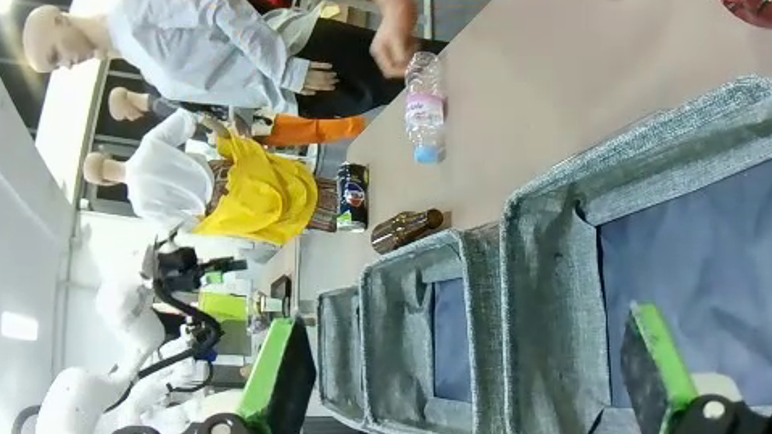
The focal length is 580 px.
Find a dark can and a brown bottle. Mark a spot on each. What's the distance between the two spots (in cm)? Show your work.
Dark can: pixel (350, 183), depth ≈ 115.1 cm
Brown bottle: pixel (408, 225), depth ≈ 82.1 cm
Difference across the image ≈ 15.0 cm
Depth difference = 115.1 − 82.1 = 33.0 cm
Total distance = √(difference across the image² + depth difference²) = √(15.0² + 33.0²) = 36.2 cm
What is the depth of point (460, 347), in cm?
70.6
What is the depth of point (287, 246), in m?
2.593
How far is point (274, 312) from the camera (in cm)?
237.8
